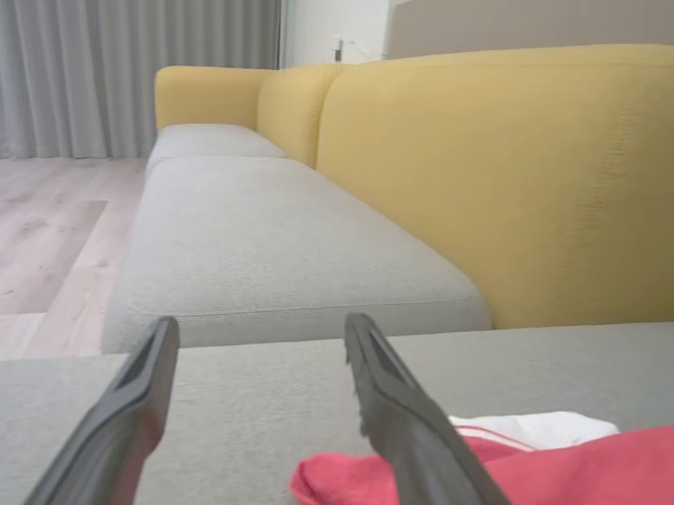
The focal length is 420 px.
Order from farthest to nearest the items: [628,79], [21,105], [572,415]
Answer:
1. [21,105]
2. [628,79]
3. [572,415]

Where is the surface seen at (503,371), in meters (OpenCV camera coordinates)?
(0.146, 0.106, 0.395)

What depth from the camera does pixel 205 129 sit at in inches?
90.49

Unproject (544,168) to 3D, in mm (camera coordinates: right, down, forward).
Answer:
(283, -115, 652)

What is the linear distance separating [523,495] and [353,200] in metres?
0.892

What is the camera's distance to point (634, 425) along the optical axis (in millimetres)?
340

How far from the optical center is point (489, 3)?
125.4 cm

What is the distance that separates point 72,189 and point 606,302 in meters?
2.550

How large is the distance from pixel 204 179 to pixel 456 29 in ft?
2.927

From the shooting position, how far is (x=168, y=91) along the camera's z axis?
2.555m

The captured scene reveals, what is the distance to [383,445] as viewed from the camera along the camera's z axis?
0.082 meters

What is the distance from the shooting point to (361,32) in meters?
2.015

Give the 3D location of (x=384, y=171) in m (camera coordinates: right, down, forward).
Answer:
(0.111, -0.196, 1.092)

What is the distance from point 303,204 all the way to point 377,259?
0.909 ft

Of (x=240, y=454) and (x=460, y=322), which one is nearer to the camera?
(x=240, y=454)

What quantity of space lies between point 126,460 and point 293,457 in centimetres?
22.0

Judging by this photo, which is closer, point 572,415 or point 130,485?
point 130,485

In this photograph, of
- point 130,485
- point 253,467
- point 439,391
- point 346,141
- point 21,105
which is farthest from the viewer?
point 21,105

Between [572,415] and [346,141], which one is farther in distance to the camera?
[346,141]

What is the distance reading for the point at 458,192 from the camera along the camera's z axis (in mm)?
825

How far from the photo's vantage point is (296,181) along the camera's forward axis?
1.133 m

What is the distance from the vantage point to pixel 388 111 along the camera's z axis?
1091mm

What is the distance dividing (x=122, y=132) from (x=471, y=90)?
325.9 centimetres
